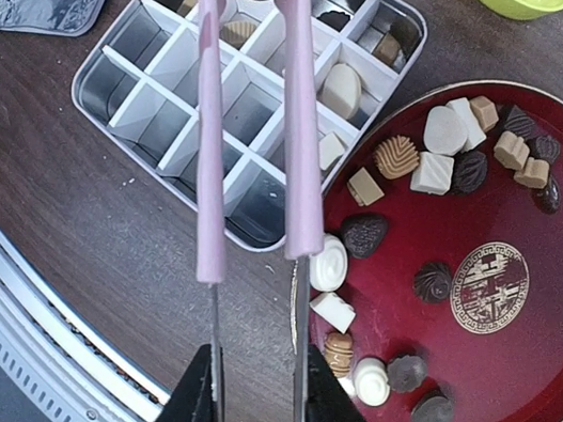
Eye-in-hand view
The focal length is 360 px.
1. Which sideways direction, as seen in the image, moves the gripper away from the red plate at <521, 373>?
Left.
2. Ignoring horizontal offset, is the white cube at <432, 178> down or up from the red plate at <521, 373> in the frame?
Up.
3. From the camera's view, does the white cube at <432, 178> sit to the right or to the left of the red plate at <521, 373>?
Left.
